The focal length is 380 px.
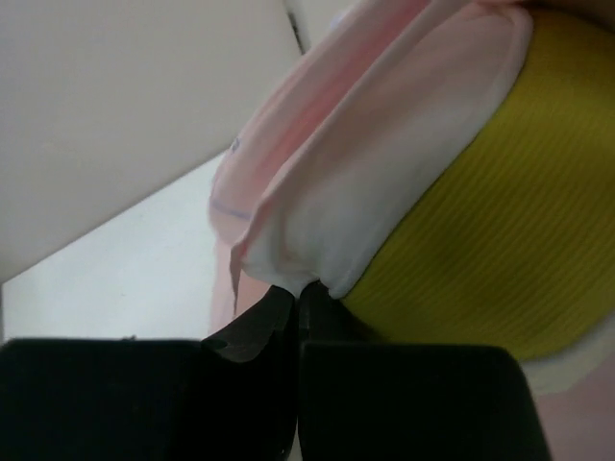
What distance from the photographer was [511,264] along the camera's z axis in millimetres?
101

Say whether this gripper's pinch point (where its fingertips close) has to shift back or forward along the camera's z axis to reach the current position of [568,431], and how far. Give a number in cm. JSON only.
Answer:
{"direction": "forward", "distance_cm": 12.5}

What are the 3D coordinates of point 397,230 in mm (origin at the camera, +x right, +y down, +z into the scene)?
(22, 1, 105)

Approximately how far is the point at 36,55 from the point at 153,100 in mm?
169

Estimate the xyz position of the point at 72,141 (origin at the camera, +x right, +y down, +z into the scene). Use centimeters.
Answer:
(-39.6, -14.0, 60.7)

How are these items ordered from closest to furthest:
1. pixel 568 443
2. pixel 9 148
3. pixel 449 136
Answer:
1. pixel 449 136
2. pixel 568 443
3. pixel 9 148

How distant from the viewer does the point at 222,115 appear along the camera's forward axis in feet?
2.420

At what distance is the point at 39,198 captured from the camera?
608 millimetres

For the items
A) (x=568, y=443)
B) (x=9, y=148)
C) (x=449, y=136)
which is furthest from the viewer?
(x=9, y=148)

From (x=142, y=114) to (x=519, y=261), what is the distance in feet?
2.263

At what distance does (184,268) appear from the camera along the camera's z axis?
1.714 feet

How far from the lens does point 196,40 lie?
0.661 m

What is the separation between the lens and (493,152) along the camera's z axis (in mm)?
99

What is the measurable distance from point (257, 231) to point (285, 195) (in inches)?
0.58

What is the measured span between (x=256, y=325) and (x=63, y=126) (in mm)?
661

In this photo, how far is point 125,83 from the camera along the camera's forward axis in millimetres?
620

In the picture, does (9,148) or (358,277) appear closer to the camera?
(358,277)

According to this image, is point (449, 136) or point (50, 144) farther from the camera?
point (50, 144)

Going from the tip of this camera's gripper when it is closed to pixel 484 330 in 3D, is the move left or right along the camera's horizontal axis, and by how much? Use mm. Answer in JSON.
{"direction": "right", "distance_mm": 54}

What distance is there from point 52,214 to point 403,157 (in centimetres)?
70.2

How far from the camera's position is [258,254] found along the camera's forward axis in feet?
0.393

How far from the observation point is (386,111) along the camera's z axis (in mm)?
110

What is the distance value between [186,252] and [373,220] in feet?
1.598

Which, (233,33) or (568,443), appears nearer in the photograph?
(568,443)

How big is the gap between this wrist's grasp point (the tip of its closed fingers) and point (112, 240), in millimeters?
574

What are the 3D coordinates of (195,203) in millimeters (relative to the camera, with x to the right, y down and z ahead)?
(-203, -42, 636)

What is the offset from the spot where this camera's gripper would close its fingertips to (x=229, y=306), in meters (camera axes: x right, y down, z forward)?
(-0.098, 0.075, 0.301)
